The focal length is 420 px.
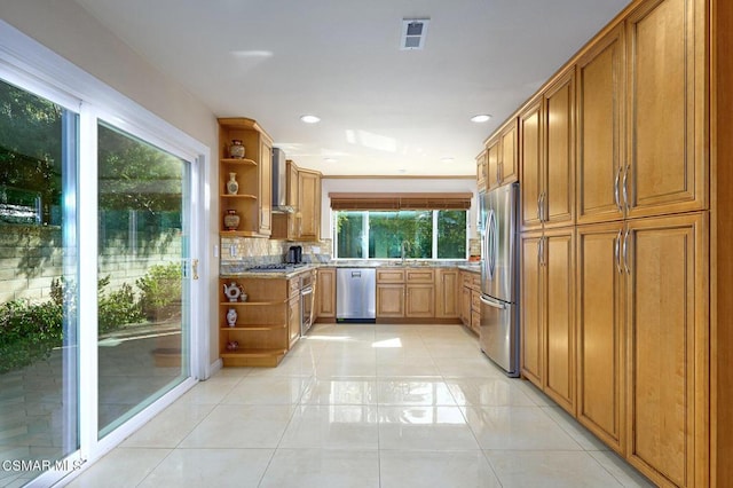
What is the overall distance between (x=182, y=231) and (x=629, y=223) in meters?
3.10

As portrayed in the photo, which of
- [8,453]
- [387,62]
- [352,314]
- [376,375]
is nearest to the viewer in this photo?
[8,453]

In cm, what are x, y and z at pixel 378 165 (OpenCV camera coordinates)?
(17, -112, 603)

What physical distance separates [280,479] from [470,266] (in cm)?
466

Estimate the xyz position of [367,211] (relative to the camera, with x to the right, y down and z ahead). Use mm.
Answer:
(10, -546, 7094)

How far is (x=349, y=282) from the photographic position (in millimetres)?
6367

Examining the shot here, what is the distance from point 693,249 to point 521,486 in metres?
1.31

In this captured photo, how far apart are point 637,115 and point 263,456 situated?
2.58m

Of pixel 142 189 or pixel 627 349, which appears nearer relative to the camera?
pixel 627 349

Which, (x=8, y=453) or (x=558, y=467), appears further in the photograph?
(x=558, y=467)

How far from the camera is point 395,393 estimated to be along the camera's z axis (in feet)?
10.8

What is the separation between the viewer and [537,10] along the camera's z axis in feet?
7.02

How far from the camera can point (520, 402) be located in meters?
3.11

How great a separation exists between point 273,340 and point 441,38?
3070 mm

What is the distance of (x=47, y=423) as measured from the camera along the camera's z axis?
2.03m

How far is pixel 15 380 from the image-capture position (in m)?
1.80

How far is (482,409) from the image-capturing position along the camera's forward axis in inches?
117

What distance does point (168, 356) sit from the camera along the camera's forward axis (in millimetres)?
3229

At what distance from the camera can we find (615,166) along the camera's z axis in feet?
7.27

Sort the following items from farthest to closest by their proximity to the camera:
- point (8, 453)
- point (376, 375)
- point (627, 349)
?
point (376, 375) → point (627, 349) → point (8, 453)

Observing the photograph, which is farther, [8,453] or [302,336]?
[302,336]

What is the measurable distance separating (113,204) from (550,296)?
2.93 m

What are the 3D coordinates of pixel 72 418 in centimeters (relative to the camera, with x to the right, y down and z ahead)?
(-151, 90, 218)
